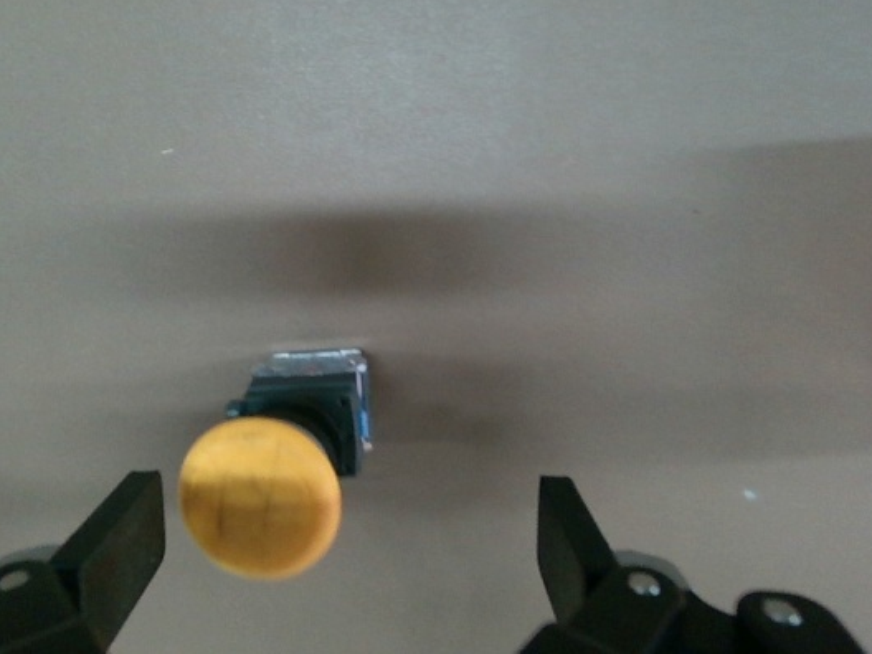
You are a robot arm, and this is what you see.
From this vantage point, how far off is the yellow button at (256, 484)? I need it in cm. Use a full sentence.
From the viewpoint of this photo, the yellow button at (256, 484) is 14.4 centimetres away.
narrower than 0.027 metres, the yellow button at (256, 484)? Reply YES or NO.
NO.
